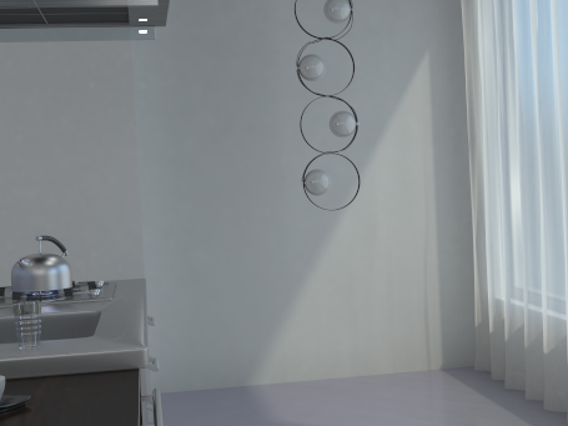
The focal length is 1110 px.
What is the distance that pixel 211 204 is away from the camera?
7.19m

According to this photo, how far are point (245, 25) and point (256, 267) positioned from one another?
5.13ft

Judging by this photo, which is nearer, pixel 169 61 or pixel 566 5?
pixel 566 5

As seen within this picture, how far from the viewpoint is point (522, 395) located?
20.9ft

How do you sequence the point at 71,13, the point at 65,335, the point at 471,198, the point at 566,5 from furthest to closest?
the point at 471,198
the point at 566,5
the point at 71,13
the point at 65,335

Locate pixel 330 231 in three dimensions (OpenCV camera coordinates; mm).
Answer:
(306, 123, 7290)

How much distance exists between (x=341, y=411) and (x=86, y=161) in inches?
78.2

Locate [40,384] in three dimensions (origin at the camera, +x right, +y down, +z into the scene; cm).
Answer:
(-59, 42, 277)

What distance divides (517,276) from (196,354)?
2.15 meters

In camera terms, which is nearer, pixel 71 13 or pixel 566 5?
pixel 71 13

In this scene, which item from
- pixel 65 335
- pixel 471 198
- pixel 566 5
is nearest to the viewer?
pixel 65 335

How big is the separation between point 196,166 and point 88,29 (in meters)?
2.30

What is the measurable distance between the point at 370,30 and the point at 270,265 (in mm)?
1678

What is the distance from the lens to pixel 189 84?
716cm

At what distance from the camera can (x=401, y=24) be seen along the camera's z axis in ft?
24.0

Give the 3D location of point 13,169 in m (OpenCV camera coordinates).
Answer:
(-1.46, -0.24, 6.19)

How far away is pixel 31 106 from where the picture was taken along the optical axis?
620cm

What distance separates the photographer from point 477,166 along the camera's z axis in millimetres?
7041

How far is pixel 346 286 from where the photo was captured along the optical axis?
7.31m

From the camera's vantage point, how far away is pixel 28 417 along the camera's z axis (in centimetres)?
237

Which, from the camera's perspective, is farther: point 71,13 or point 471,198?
point 471,198

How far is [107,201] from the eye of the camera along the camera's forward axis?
20.5ft

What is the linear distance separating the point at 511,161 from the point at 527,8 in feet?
2.97
